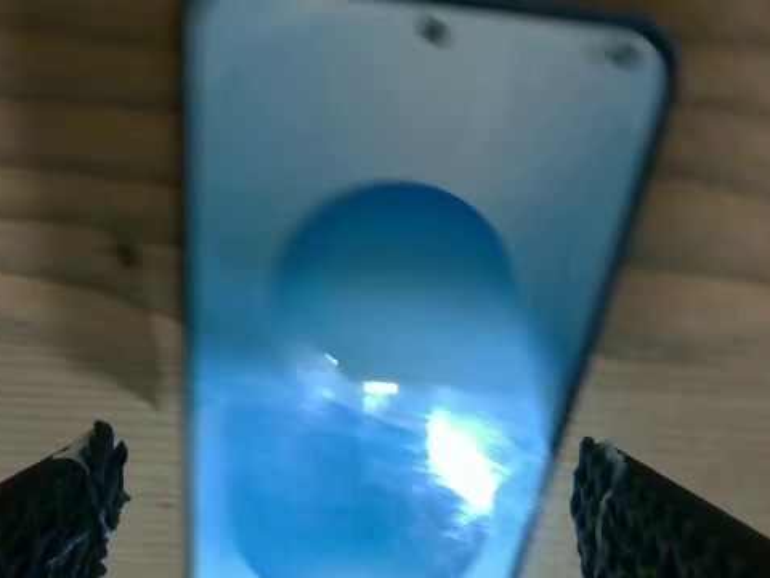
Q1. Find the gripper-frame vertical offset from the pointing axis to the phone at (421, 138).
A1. 5.6 centimeters up

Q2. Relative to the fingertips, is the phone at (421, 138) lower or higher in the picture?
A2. Higher

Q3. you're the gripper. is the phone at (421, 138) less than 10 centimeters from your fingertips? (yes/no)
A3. Yes

